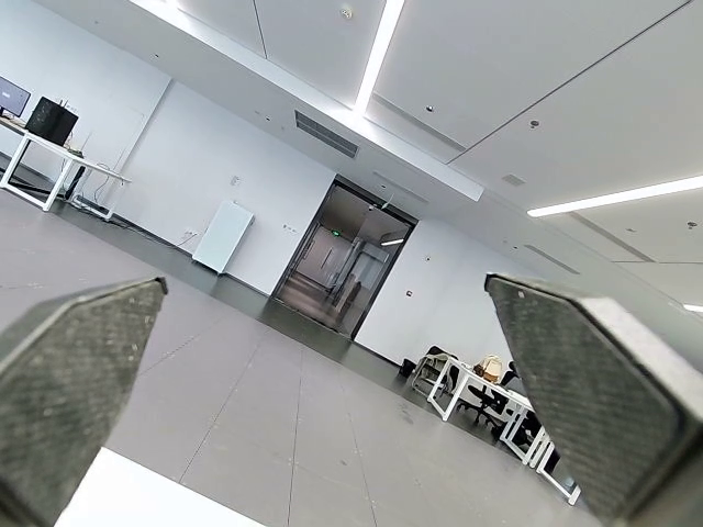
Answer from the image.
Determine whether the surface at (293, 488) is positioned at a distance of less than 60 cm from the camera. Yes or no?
No.
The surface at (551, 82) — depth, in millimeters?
The surface at (551, 82) sits about 2162 mm away.
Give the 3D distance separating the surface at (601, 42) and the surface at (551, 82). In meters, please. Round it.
Best guess: 0.38 m.
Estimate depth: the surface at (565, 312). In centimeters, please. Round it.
Depth: 6 cm.
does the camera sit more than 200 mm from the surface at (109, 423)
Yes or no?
No.
